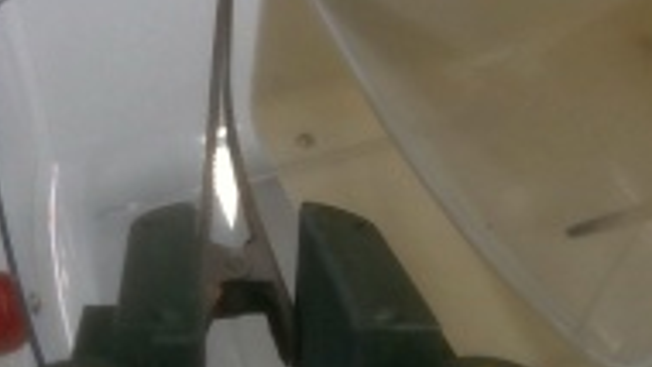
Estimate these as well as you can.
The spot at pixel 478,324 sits 203 mm from the camera.
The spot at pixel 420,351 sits 75 mm from the camera.
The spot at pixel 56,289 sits 204 mm from the camera.
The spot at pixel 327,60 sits 222 mm from the camera.
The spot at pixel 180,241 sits 91 mm from the camera.
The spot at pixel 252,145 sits 239 mm from the camera.
